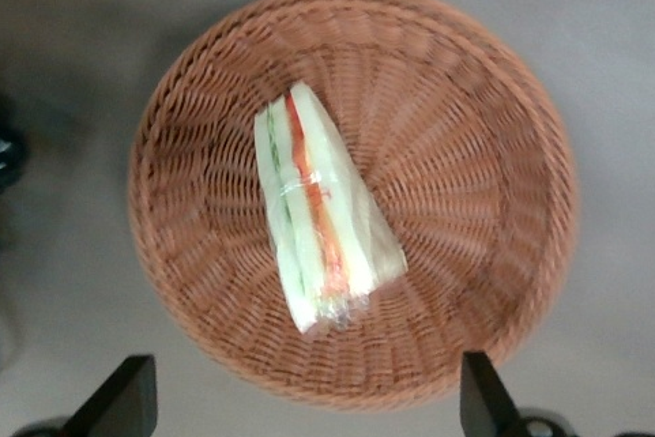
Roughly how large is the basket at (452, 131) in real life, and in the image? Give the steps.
True size ≈ 28.8 cm
Edges: (197, 41), (509, 353)
Size in the image = √((509 - 197)² + (353 - 41)²) = 441 px
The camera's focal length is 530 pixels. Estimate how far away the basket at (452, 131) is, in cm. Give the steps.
Depth = focal length · true size / size in the image = 530 · 28.8 / 441 = 34.6 cm
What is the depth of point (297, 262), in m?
0.291
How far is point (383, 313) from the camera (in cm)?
40.1
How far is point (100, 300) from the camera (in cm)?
42.8
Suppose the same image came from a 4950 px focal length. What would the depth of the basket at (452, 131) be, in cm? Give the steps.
Depth = focal length · true size / size in the image = 4950 · 28.8 / 441 = 323.3 cm
